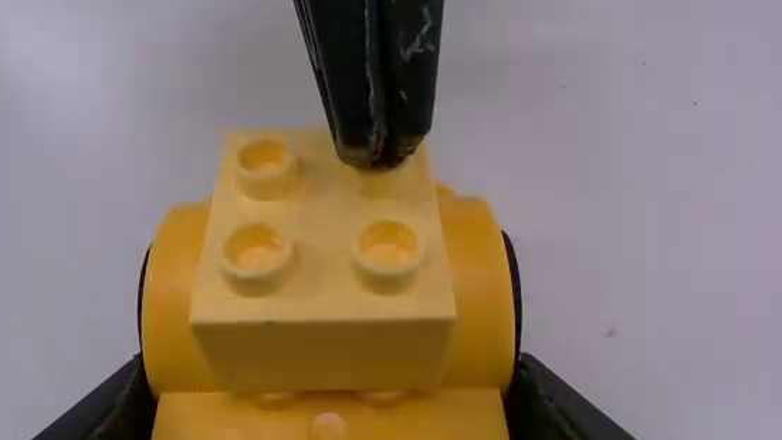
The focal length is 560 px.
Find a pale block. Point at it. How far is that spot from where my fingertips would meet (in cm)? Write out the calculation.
Where the fingertips would meet: pixel (333, 389), depth ≈ 9.5 cm
Pale block: pixel (324, 335), depth ≈ 6.8 cm
Forward = object depth - fingertip depth = 6.8 - 9.5 = -2.7 cm
Right of the fingertips ≈ -0.1 cm
Down from the fingertips ≈ -1.6 cm
Total distance = √(forward² + right² + down²) = √((-2.7)² + (-0.1)² + (-1.6)²) = 3.1 cm
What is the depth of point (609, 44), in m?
0.165
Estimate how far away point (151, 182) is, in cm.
14.2
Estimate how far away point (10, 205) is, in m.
0.140
